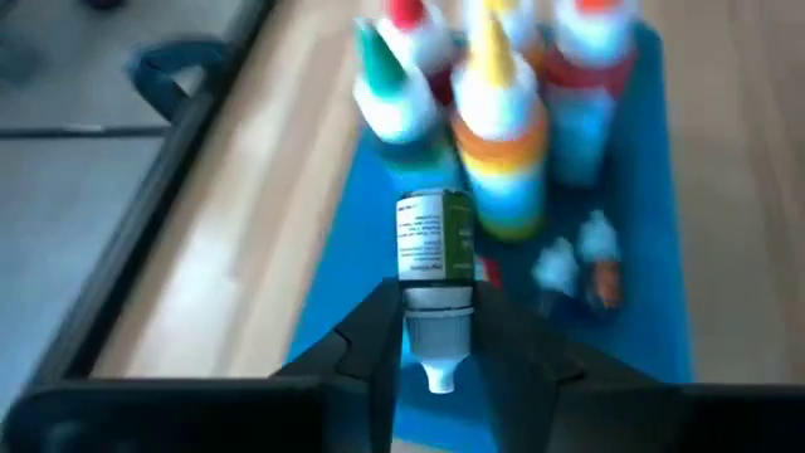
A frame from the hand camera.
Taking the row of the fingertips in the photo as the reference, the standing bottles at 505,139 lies above it.
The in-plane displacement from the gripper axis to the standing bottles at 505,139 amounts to 0.026 m right and 0.036 m up.
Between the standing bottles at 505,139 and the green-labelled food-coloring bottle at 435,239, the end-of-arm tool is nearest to the green-labelled food-coloring bottle.
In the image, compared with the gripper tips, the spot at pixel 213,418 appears lower.
